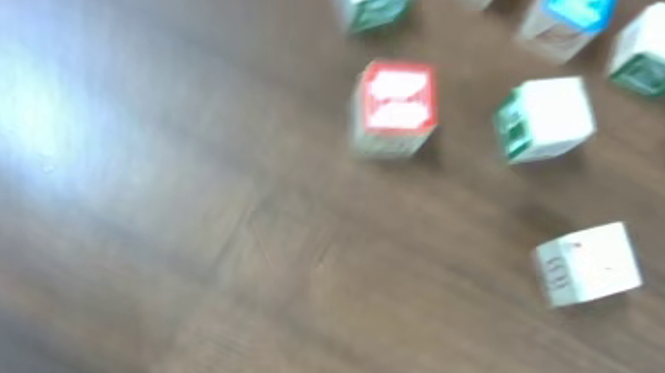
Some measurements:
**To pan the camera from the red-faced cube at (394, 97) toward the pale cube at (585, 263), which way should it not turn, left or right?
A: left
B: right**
A

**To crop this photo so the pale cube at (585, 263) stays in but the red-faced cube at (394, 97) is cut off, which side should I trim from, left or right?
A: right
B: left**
B

